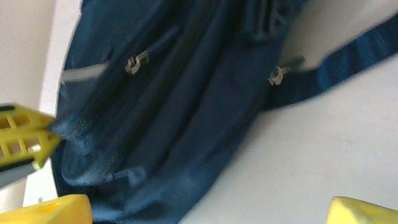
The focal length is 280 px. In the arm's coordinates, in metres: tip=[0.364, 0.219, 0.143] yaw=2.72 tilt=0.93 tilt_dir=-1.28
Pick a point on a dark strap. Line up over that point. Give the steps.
Dark strap: at (361, 58)
Where the gripper would land: (332, 186)
Offset right in the picture ~ 0.026 m
Offset up in the picture ~ 0.086 m
Picture right, in the arm's axes = (cos(yaw), sin(yaw)) = (cos(2.72), sin(2.72)) = (-0.912, 0.409)
Picture up, in the arm's axes = (-sin(yaw), cos(yaw)) = (-0.409, -0.912)
Move = offset right * picture right + offset up * picture up = 0.026 * (-0.912, 0.409) + 0.086 * (-0.409, -0.912) = (-0.059, -0.068) m
Goal = tip + move = (0.364, 0.219) + (-0.059, -0.068) = (0.305, 0.151) m
Distance to move = sqrt((-0.059)**2 + (-0.068)**2) = 0.090 m
Lined up already (within 0.02 m)? 0.090 >= 0.02, so no
